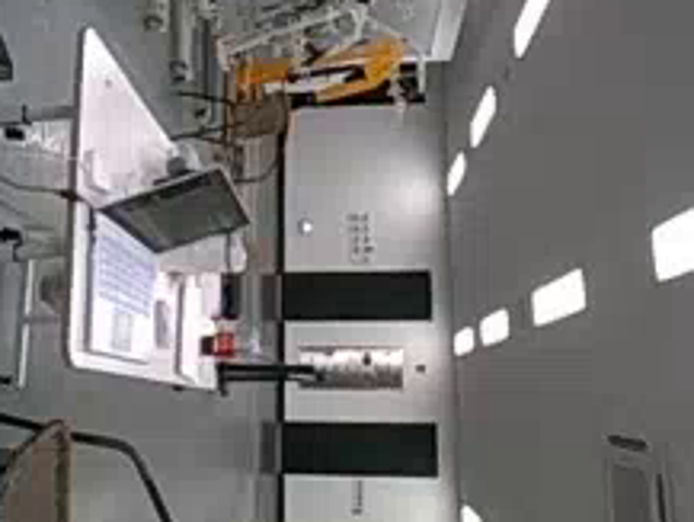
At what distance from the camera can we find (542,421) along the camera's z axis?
230.67 inches

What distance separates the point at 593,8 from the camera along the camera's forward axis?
15.196ft

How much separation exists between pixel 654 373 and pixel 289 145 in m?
5.310

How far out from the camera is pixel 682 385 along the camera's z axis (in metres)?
3.565

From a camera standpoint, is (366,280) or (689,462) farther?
(366,280)

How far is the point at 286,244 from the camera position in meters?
8.466

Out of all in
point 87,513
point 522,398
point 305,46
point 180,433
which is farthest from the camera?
point 522,398

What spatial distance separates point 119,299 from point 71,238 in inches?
8.40

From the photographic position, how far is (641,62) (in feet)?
12.988

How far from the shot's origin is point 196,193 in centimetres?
125.5

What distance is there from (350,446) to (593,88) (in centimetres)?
590.6

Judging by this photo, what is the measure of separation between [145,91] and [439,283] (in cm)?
551.8

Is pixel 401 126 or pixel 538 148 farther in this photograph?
pixel 401 126

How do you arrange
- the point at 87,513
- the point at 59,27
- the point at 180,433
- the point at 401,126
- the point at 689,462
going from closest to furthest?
the point at 59,27 → the point at 87,513 → the point at 689,462 → the point at 180,433 → the point at 401,126

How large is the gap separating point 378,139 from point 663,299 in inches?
196.58

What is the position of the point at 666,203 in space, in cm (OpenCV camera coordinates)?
(159.2, -29.1, 371.8)

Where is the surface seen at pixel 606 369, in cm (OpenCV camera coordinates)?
(158.7, 67.8, 454.5)

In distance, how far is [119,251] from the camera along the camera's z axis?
4.137 feet

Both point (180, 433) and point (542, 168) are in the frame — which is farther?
point (542, 168)

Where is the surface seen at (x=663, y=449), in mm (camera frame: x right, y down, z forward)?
(1598, 967, 3766)

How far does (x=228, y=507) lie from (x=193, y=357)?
529.0 centimetres

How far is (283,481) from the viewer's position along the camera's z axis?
913.1 cm

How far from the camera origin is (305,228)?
27.696ft
